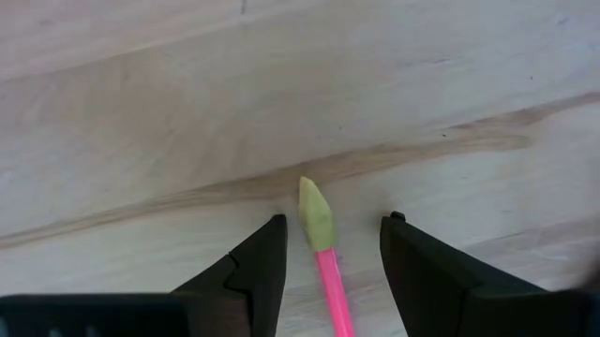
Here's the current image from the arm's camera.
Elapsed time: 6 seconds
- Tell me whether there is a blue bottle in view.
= No, there is no blue bottle in view.
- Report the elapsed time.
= The elapsed time is 6 seconds.
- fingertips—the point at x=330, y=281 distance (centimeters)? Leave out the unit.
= 2
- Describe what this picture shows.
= A thin pink stick with a pale greenish-yellow pointed tip lies on a light wood-grain surface between two black gripper fingers.
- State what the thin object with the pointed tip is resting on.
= On a light wood-grain surface
